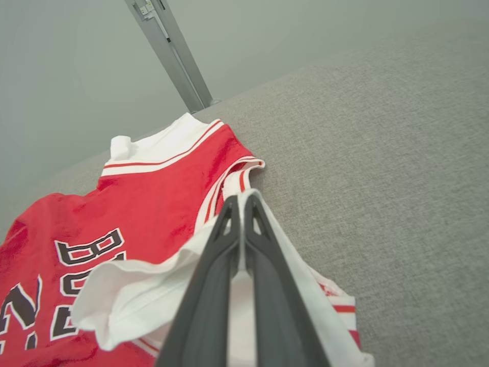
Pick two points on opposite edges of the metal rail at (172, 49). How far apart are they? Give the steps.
Physical size ≈ 7.3 cm
Edge pixels: (158, 58), (186, 42)
Size in pixels = √((186 - 158)² + (58 - 42)²) = 32 px
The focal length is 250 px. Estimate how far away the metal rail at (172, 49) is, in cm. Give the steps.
Distance from the camera = focal length × physical size / size in pixels = 250 × 7.3 / 32 = 57.0 cm
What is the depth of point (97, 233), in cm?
24.6
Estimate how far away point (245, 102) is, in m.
0.32
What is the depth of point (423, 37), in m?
0.29
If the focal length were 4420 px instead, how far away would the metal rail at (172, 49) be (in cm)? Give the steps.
Distance from the camera = focal length × physical size / size in pixels = 4420 × 7.3 / 32 = 1008.3 cm
